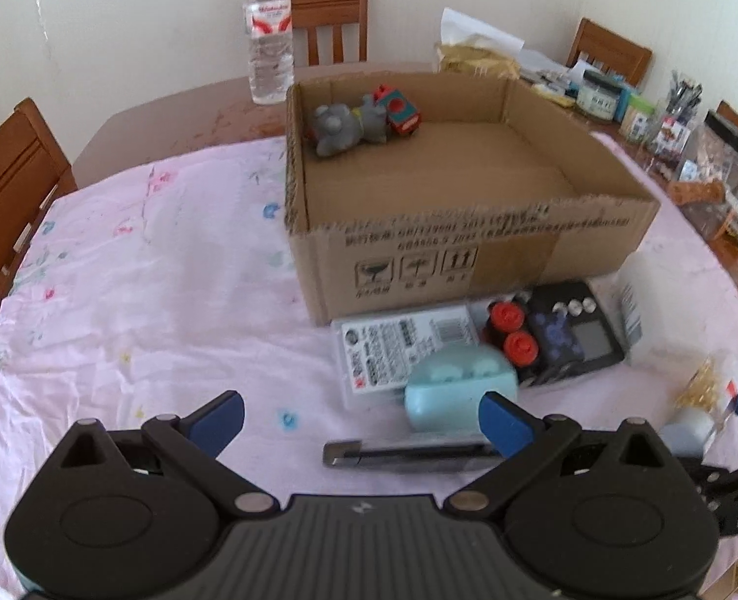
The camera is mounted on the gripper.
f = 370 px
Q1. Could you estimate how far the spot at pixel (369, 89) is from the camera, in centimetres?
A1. 32.6 cm.

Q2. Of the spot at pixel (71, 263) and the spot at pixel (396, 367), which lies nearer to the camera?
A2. The spot at pixel (396, 367).

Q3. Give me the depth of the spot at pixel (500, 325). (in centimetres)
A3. 18.9 cm.

